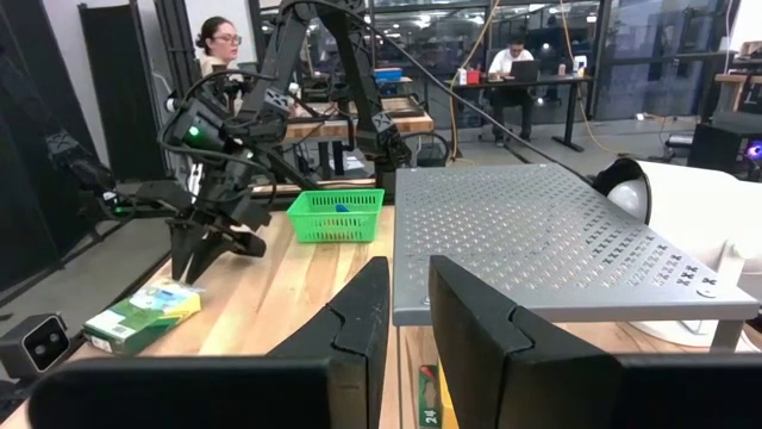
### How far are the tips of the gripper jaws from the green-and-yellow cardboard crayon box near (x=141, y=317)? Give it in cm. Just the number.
43.0

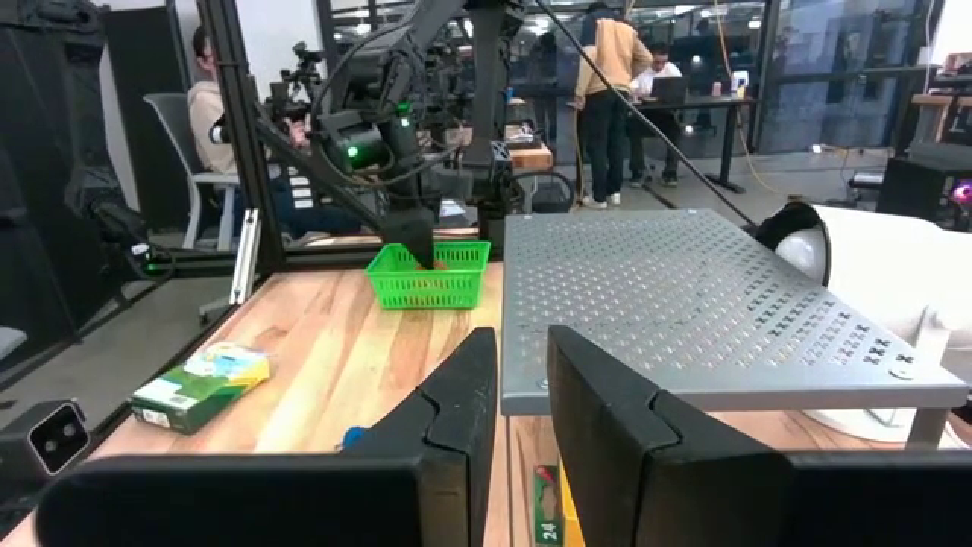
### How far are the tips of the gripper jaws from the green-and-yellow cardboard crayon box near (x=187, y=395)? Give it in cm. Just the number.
43.5

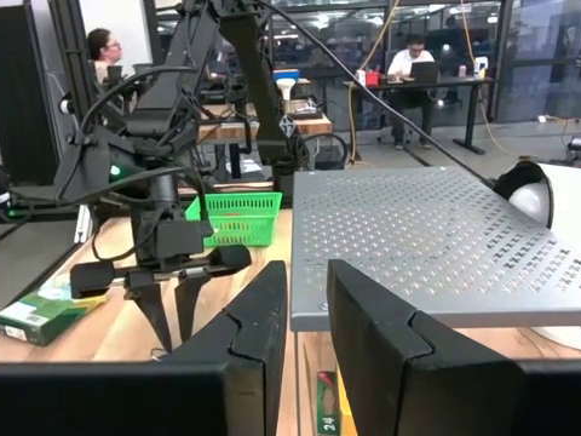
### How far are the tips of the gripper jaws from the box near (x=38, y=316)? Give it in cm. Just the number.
43.4

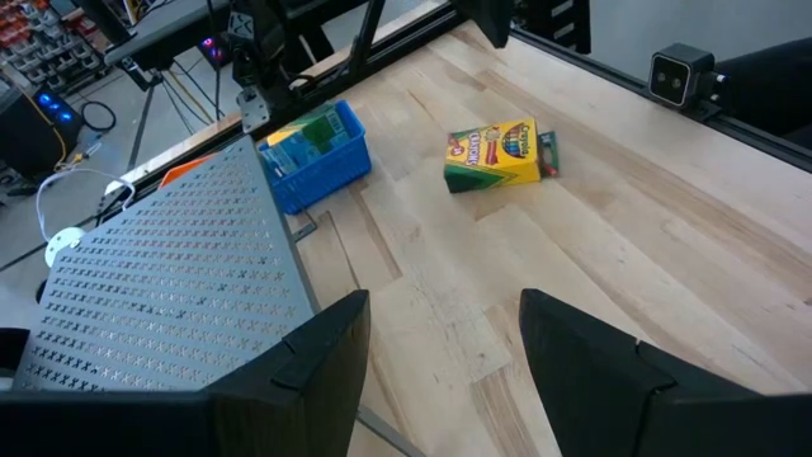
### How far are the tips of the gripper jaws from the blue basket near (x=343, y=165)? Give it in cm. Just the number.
41.8

